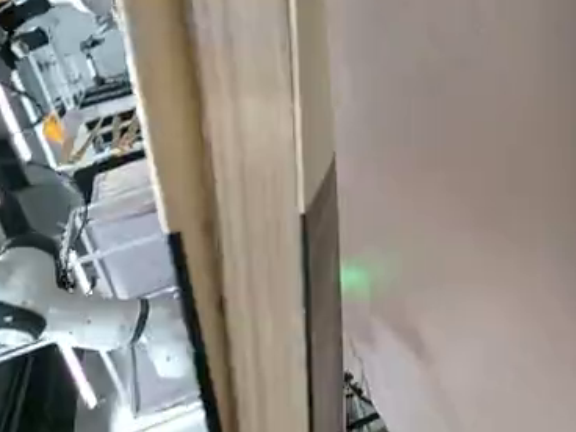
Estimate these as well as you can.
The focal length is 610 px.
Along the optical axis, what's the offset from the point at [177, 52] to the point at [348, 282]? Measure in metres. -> It's 1.010 m deeper.
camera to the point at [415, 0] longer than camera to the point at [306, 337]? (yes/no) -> yes
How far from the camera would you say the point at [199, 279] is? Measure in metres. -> It's about 0.084 m away.
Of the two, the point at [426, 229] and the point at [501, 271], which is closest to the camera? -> It's the point at [501, 271].
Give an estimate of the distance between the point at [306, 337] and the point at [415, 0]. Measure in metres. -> Estimated: 0.478 m.
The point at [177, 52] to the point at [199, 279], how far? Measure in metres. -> They're about 0.030 m apart.
